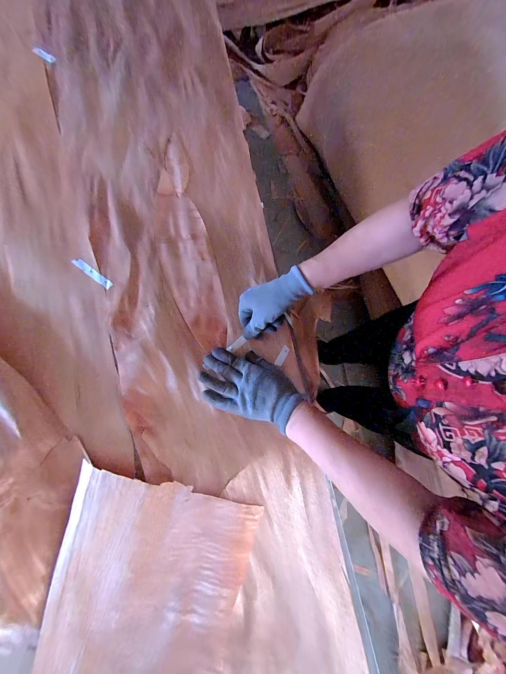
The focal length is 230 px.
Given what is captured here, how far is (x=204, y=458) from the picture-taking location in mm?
346

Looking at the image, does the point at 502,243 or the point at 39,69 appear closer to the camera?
the point at 502,243

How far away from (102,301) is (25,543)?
0.335 meters

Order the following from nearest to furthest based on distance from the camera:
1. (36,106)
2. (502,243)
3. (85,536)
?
(502,243) < (85,536) < (36,106)

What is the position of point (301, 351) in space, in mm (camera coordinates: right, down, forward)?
(248, 76, 1151)

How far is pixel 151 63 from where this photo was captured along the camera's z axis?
18.32 inches

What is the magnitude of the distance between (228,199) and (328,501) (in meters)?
0.585

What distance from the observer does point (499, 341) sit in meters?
0.183

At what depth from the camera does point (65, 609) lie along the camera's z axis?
11.01 inches

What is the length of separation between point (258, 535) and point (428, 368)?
33.4 centimetres

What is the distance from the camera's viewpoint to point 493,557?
0.175 m

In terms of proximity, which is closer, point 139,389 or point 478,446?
point 478,446

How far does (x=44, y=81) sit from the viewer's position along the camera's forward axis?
1.428 feet

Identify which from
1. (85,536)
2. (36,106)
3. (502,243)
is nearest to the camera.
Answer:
(502,243)

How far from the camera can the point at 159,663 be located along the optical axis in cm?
29.8

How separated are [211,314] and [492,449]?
14.50 inches

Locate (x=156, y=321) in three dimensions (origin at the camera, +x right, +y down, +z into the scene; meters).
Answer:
(-0.160, -0.025, 0.373)

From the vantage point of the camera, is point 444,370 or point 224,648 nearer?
point 444,370

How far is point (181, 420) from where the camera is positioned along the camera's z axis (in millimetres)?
358

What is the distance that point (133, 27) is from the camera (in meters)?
0.478

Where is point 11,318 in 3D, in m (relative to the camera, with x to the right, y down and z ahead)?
(-0.376, -0.030, 0.352)

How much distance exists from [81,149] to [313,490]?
2.406 feet

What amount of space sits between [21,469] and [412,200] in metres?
0.612
